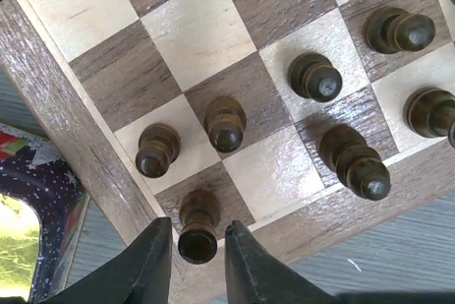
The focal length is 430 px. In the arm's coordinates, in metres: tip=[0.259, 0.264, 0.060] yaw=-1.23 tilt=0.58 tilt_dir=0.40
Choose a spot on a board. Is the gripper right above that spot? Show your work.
Board: pixel (167, 22)
Spot straight below the gripper: (195, 228)
Offset right in the picture ≈ -0.009 m
Offset up in the picture ≈ 0.069 m
Picture right, in the arm's axes = (cos(yaw), sin(yaw)) = (cos(-1.23), sin(-1.23)) = (0.334, -0.942)
Picture up, in the arm's axes = (-sin(yaw), cos(yaw)) = (0.942, 0.334)
Move = offset right × picture right + offset up × picture up = -0.009 × (0.334, -0.942) + 0.069 × (0.942, 0.334) = (0.062, 0.032) m
New position = tip + move = (0.259, 0.264) + (0.062, 0.032) = (0.321, 0.296) m
Length of the move = √(0.062² + 0.032²) = 0.070 m
Lined up (within 0.02 m)? 0.070 ≥ 0.02, so no
